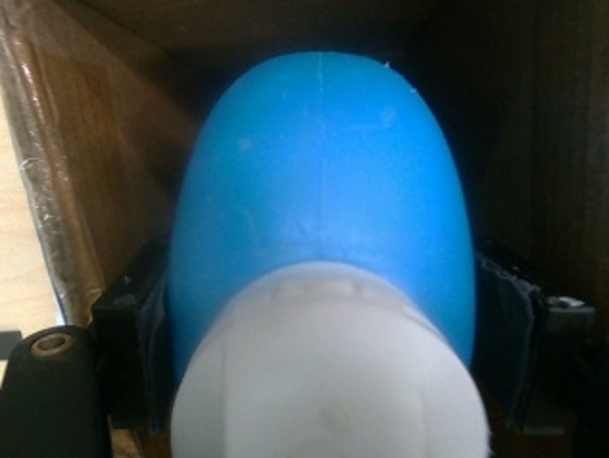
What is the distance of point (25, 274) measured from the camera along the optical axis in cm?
26.9

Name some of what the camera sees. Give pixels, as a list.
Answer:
- blue bottle (323, 204)
- white cap (329, 378)

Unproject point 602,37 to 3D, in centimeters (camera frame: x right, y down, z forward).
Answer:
(5.3, -3.4, 7.8)

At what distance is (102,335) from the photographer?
0.225 feet

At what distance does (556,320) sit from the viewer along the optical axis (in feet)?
0.236

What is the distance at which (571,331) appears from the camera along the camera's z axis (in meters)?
0.072

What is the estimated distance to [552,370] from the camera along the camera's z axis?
0.075 meters

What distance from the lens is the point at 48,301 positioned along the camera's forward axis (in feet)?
0.899

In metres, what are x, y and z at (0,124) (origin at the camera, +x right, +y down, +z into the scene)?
(-0.190, -0.065, 0.247)

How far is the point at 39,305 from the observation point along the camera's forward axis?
274 mm

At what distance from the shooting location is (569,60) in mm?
88
